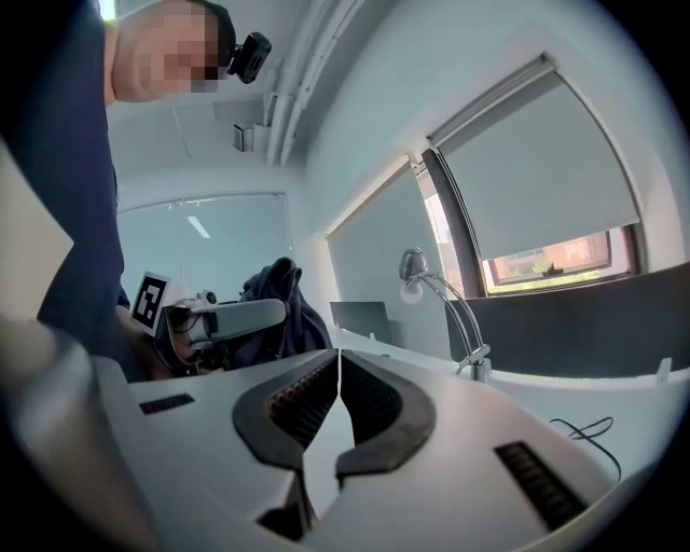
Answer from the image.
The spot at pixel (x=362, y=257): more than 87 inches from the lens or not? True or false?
false

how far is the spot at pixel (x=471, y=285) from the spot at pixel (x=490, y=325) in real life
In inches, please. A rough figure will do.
Roughly 14 inches.

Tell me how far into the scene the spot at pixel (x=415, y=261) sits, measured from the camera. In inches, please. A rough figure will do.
It's 12 inches away.

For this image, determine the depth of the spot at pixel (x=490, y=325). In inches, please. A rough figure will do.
I'd say 15 inches.

